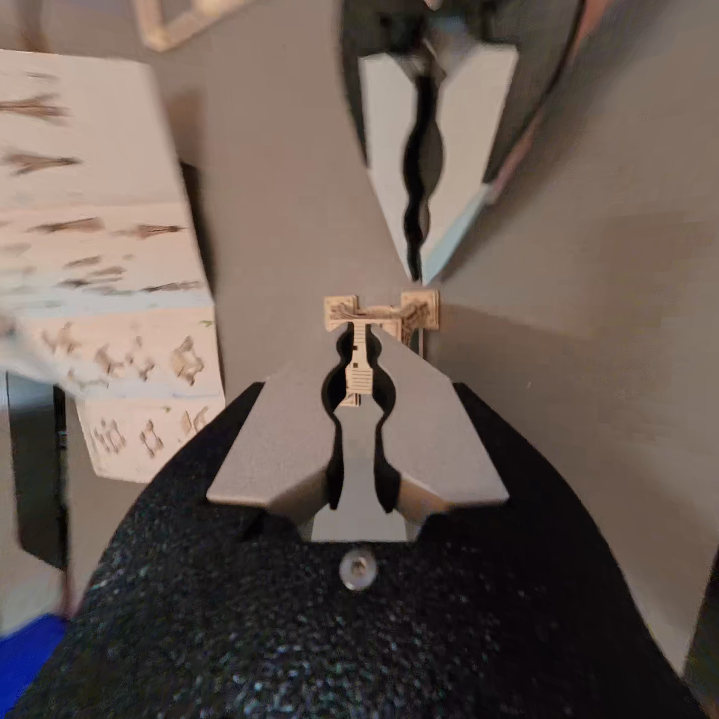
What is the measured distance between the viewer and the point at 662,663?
0.144ft

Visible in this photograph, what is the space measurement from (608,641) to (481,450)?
36 mm

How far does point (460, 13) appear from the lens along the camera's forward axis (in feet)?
0.346

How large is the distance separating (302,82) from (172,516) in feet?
0.920

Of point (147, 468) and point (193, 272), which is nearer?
point (193, 272)

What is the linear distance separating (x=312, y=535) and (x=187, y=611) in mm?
250

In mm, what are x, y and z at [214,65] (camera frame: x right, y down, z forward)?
(-114, -232, 242)

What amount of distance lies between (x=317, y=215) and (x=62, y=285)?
0.207 metres

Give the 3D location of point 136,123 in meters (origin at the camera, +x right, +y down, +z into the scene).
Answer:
(-0.161, -0.171, 0.222)

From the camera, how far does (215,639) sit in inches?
1.69

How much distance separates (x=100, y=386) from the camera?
292mm

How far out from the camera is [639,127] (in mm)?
163

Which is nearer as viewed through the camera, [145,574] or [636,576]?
[145,574]

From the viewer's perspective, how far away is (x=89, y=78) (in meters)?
0.206

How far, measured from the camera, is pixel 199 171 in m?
0.260

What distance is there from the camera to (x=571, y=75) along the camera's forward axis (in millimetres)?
170

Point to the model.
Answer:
(381, 312)

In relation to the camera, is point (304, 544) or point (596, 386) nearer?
point (304, 544)
